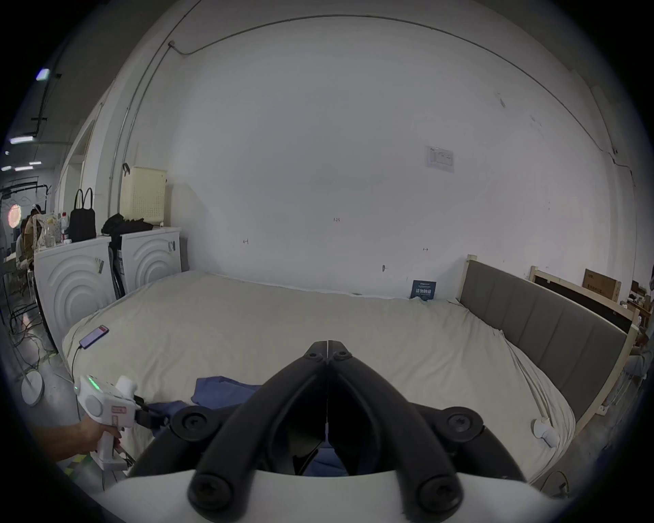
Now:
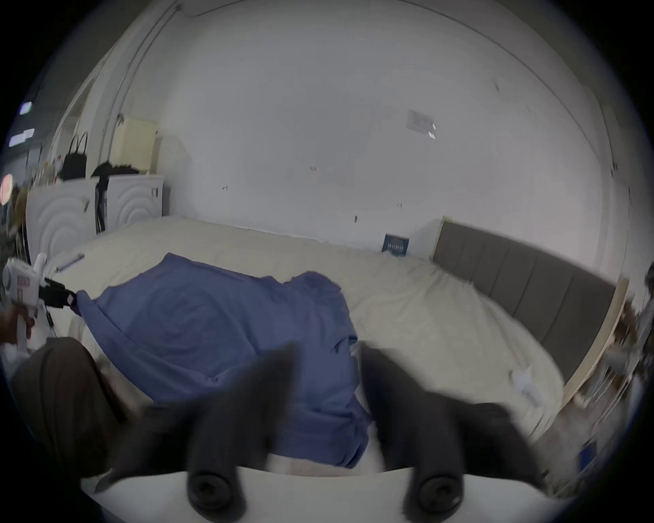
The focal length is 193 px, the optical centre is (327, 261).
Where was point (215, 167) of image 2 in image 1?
[233, 219]
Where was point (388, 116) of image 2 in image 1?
[407, 157]
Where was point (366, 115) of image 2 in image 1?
[385, 157]
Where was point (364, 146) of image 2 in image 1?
[387, 191]
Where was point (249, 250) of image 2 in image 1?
[287, 321]
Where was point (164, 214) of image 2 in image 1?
[183, 268]
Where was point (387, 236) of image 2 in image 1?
[415, 282]
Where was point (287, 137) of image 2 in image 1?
[308, 186]
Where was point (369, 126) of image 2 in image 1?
[390, 169]
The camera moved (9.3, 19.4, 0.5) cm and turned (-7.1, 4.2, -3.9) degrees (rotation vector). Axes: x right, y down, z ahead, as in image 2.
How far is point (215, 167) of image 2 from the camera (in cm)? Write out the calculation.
Same point in image 1: (233, 219)
Lens distortion: too large to triangulate
Estimated depth ≈ 120.3 cm
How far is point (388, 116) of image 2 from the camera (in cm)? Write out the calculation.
Same point in image 1: (407, 157)
Lens distortion: too large to triangulate
Estimated depth ≈ 102.6 cm
